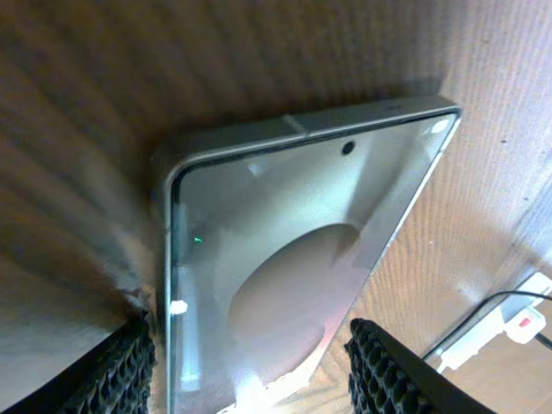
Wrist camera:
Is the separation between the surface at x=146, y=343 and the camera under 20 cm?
Yes.
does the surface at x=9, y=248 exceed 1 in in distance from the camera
Yes.
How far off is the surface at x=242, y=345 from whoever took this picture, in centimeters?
11.6 cm.
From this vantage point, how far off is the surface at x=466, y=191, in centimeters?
17.1 cm.
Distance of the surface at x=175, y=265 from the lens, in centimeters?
7.1 cm.
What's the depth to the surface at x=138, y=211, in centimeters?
6.9 cm.
